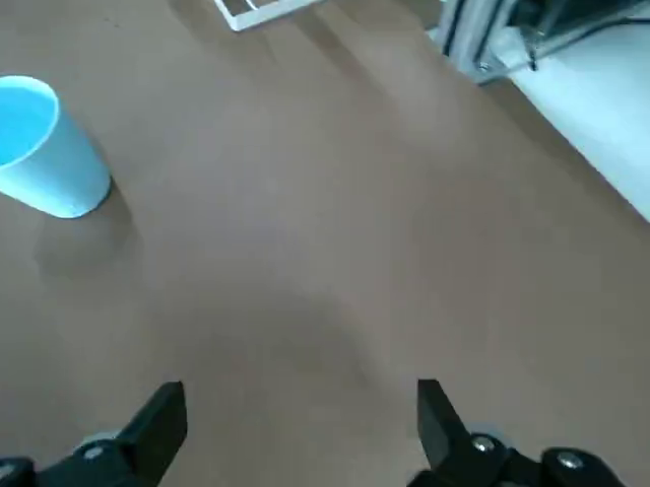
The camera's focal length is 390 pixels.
**Question:** In the image from the wrist camera, what shift lines the gripper up on the blue cup?
[A] 0.181 metres to the left; 0.092 metres down [B] 0.181 metres to the right; 0.092 metres up [C] 0.181 metres to the left; 0.092 metres up [D] 0.181 metres to the right; 0.092 metres down
**Answer:** [C] 0.181 metres to the left; 0.092 metres up

**Question:** tcp to the blue cup along the approach axis, how far
[A] 0.483 metres [B] 0.246 metres [C] 0.946 metres [D] 0.126 metres
**Answer:** [D] 0.126 metres

